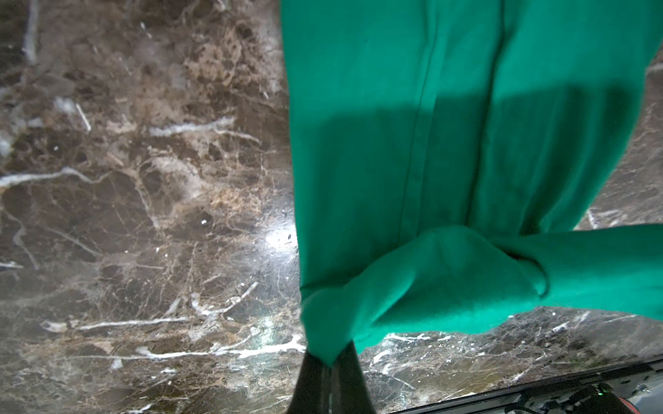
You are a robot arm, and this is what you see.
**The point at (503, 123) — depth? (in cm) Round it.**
15 cm

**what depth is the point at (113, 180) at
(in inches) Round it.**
6 in

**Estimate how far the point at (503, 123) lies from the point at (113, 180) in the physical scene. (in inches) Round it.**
10 in

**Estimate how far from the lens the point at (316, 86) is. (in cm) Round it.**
13 cm

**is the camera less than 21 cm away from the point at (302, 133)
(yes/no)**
yes

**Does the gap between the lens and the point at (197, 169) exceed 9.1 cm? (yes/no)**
yes

